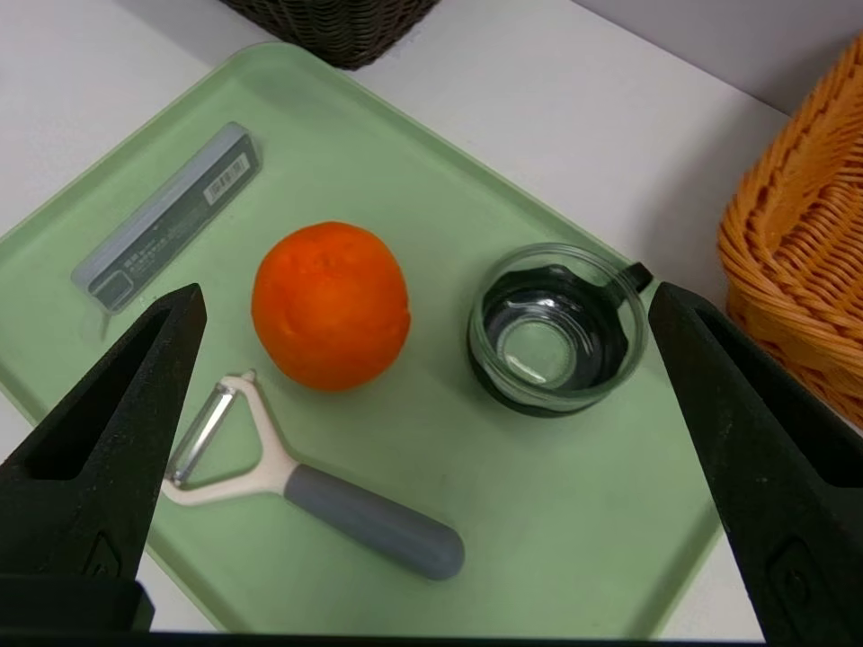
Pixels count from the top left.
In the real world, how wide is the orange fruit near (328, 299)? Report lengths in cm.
6.9 cm
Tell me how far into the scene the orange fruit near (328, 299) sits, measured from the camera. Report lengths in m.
0.241 m
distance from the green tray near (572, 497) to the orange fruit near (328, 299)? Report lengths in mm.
149 mm
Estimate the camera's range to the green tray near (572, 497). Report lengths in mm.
275 mm
